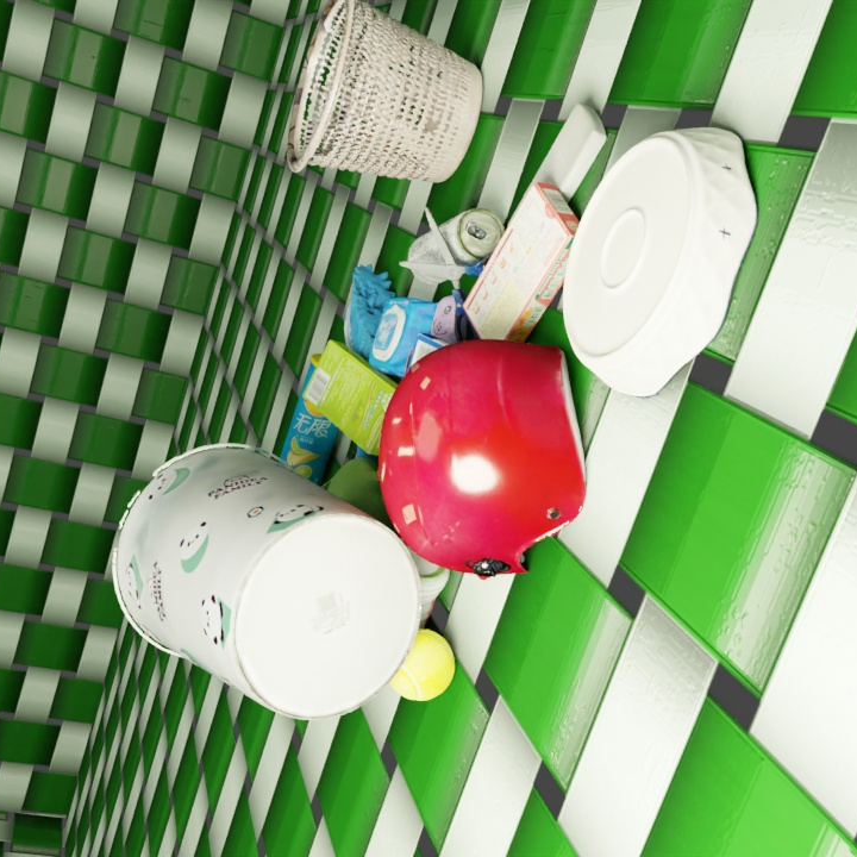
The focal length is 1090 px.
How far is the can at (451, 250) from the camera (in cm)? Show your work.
Opposite edges: (400, 263), (502, 224)
Actual size parallel to the image plane ~ 12.0 cm
Apparent size = sqrt((502 - 400)**2 + (263 - 224)**2) = 109 px
Depth = focal length * actual size / apparent size = 1090 * 12.0 / 109 = 120.0 cm
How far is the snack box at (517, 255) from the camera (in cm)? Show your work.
Opposite edges: (561, 193), (479, 338)
Actual size parallel to the image plane ~ 15.6 cm
Apparent size = sqrt((561 - 479)**2 + (338 - 193)**2) = 167 px
Depth = focal length * actual size / apparent size = 1090 * 15.6 / 167 = 101.8 cm
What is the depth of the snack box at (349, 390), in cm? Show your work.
Opposite edges: (328, 341), (375, 454)
Actual size parallel to the image plane ~ 15.2 cm
Apparent size = sqrt((375 - 328)**2 + (454 - 341)**2) = 122 px
Depth = focal length * actual size / apparent size = 1090 * 15.2 / 122 = 135.8 cm
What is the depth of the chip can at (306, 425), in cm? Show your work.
Opposite edges: (318, 355), (286, 462)
Actual size parallel to the image plane ~ 15.8 cm
Apparent size = sqrt((318 - 286)**2 + (462 - 355)**2) = 112 px
Depth = focal length * actual size / apparent size = 1090 * 15.8 / 112 = 153.8 cm
